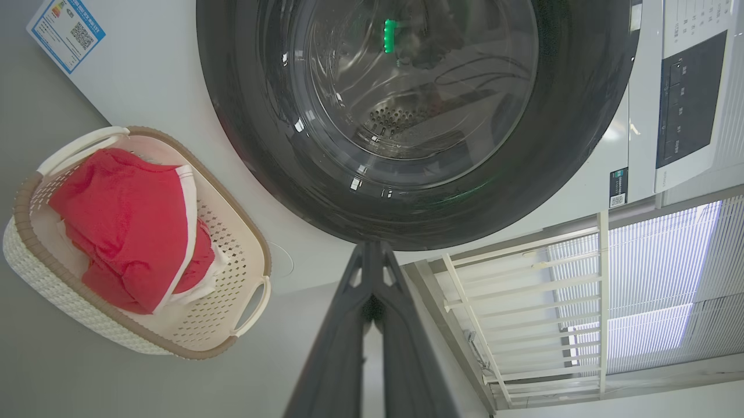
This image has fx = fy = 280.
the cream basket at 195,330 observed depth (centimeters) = 41.1
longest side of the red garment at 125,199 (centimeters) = 20.4
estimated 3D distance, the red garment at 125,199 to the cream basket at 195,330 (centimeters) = 21.3
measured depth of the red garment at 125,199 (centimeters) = 33.3
